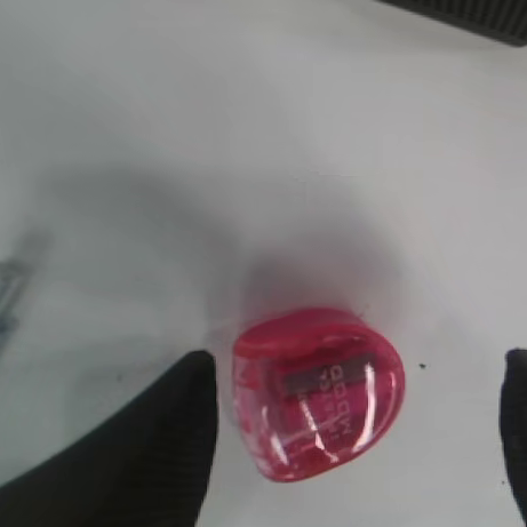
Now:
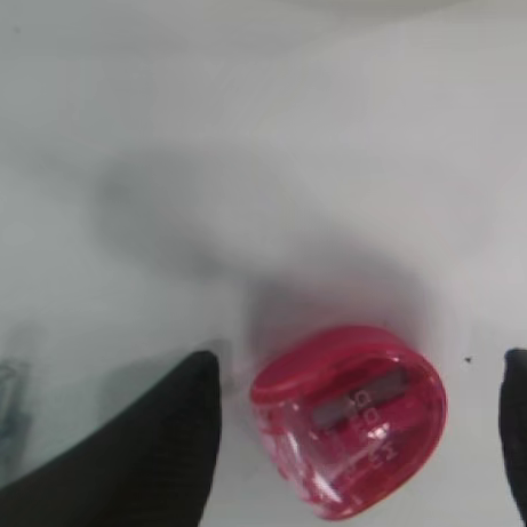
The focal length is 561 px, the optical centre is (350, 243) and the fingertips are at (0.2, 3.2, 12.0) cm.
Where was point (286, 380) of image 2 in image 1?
[266, 341]
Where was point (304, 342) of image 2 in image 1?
[286, 315]
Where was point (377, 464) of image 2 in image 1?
[334, 436]
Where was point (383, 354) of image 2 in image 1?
[359, 337]
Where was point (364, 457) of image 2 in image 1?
[324, 428]
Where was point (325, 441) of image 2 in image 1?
[291, 405]
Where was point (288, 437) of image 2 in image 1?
[258, 394]
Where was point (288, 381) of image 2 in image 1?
[268, 343]
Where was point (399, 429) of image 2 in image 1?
[358, 408]
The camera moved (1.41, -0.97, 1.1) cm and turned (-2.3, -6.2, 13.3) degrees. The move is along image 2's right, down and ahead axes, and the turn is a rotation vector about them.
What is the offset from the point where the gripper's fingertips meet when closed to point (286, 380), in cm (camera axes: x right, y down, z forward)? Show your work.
In image 1: (266, 341)
Lens distortion: small
Without the rotation = (266, 341) rotated by (2.3, 6.2, -13.3) degrees = (349, 327)
Parallax in x = 349 − 286 = 63 px
Pixels from centre = 349 − 350 = -1 px
Depth = (focal length × move right − pixels from centre × move ahead) / parallax = (561 × 1.41 − (-1) × 1.1) / 63 = (791.01 − (-1.1)) / 63 = 792.11 / 63 = 12.6 cm
Right of the camera = (x − centre x) × depth / focal length = (286 − 350) × 12.6 / 561 = -1.4 cm
Down from the camera = (y − centre y) × depth / focal length = (380 − 243) × 12.6 / 561 = 3.1 cm
Offset = (right, down, depth) − fingertips = (-1.4, 3.1, 12.6) − (0.2, 3.2, 12.0) = (-1.6, -0.1, 0.6) cm
Would the fingertips close on that exact spot? maybe
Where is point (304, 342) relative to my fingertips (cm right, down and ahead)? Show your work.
In image 1: (286, 315)
Lens distortion: small
Without the rotation = (286, 315) rotated by (2.3, 6.2, -13.3) degrees = (362, 298)
Parallax in x = 362 − 304 = 58 px
Pixels from centre = 362 − 350 = 12 px
Depth = (focal length × move right − pixels from centre × move ahead) / parallax = (561 × 1.41 − 12 × 1.1) / 58 = (791.01 − 13.2) / 58 = 777.81 / 58 = 13.4 cm
Right of the camera = (x − centre x) × depth / focal length = (304 − 350) × 13.4 / 561 = -1.1 cm
Down from the camera = (y − centre y) × depth / focal length = (342 − 243) × 13.4 / 561 = 2.4 cm
Offset = (right, down, depth) − fingertips = (-1.1, 2.4, 13.4) − (0.2, 3.2, 12.0) = (-1.3, -0.8, 1.4) cm
Would the fingertips close on that exact spot? no
